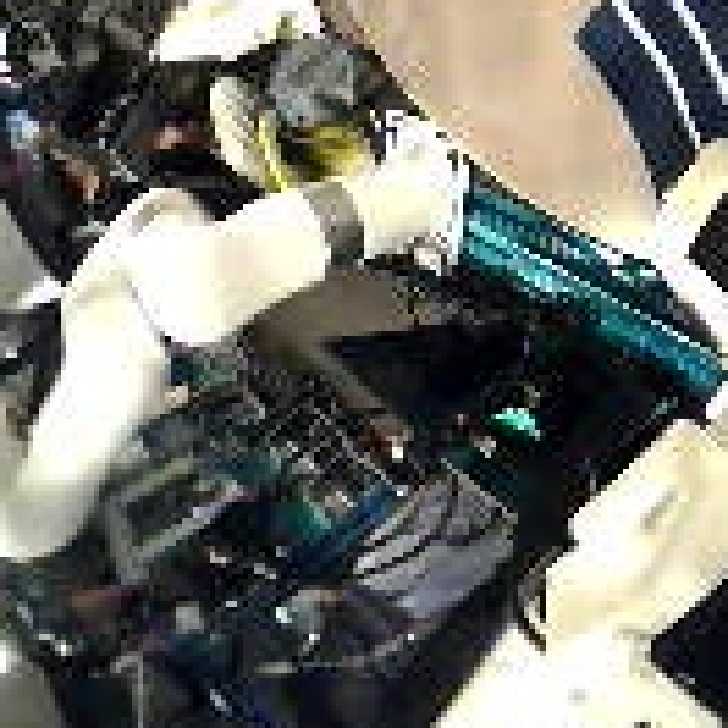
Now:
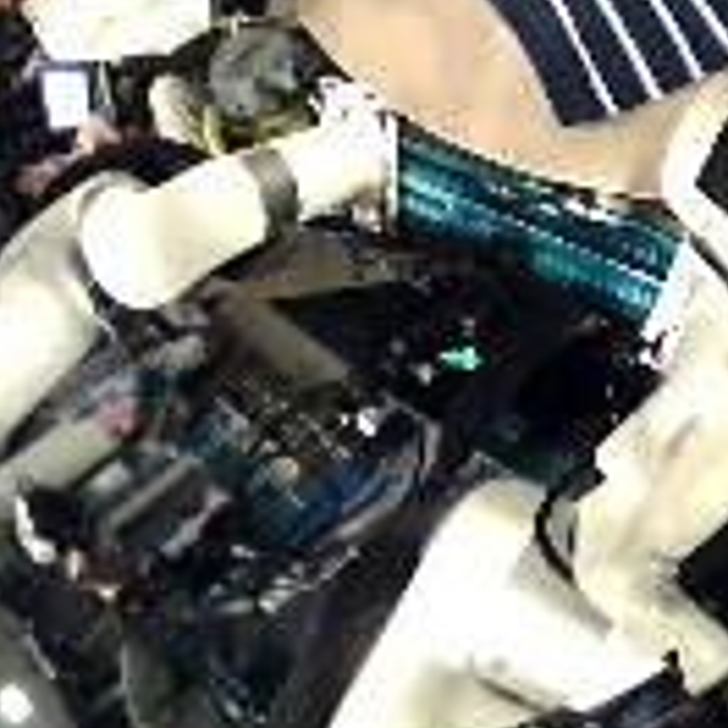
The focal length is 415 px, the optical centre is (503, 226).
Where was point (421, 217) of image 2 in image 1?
[485, 265]
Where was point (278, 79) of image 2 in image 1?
[339, 92]
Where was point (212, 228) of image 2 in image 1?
[271, 269]
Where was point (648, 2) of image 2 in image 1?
out of view
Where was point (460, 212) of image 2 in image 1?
[526, 265]
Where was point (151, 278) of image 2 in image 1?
[202, 315]
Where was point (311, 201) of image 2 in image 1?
[374, 240]
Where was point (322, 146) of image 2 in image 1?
[390, 184]
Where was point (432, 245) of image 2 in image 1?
[492, 294]
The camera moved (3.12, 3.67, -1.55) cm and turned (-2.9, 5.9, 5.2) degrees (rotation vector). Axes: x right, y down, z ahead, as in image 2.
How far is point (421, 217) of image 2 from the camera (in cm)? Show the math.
Match in image 1: (485, 265)
Lens distortion: small
Corrected for the turn = (485, 265) rotated by (2.9, -5.9, -5.2) degrees = (445, 248)
Shift in y = 248 - 217 = 31 px
Pixels from centre = 248 - 226 = 22 px
Depth = (focal length × move down - pixels from centre × move ahead) / shift = (415 × 3.67 - 22 × (-1.55)) / 31 = (1523.05 - (-34.1)) / 31 = 1557.15 / 31 = 50.2 cm
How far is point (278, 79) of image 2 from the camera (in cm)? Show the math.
Match in image 1: (339, 92)
Lens distortion: too large to triangulate
Depth ≈ 130.6 cm
